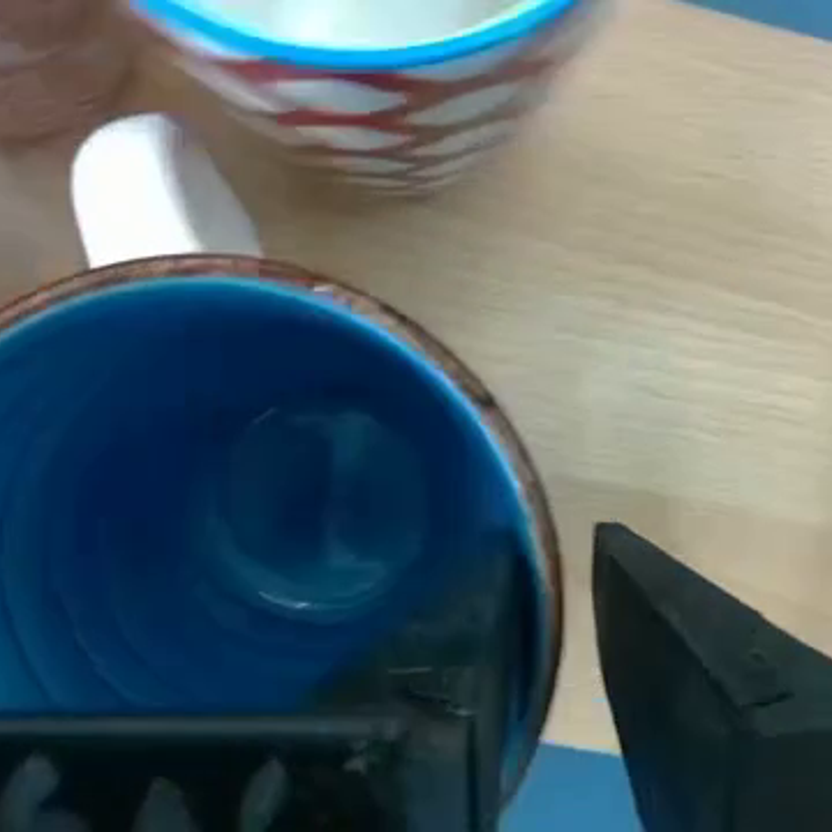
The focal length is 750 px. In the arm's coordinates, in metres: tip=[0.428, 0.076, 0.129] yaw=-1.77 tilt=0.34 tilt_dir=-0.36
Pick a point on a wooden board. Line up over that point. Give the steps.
Wooden board: at (756, 301)
Spot straight below the gripper: (556, 553)
Error right in the picture: about 0.065 m
Error up in the picture: about 0.050 m
Picture right, in the arm's axes = (cos(yaw), sin(yaw)) = (cos(-1.77), sin(-1.77)) = (-0.198, -0.980)
Picture up, in the arm's axes = (-sin(yaw), cos(yaw)) = (0.980, -0.198)
Move = error right * picture right + error up * picture up = 0.065 * (-0.198, -0.980) + 0.050 * (0.980, -0.198) = (0.036, -0.074) m
Target = tip + move = (0.428, 0.076) + (0.036, -0.074) = (0.464, 0.002) m
Distance to move = sqrt(0.036^2 + (-0.074)^2) = 0.082 m
Lined up already (within 0.02 m)? 0.082 >= 0.02, so no
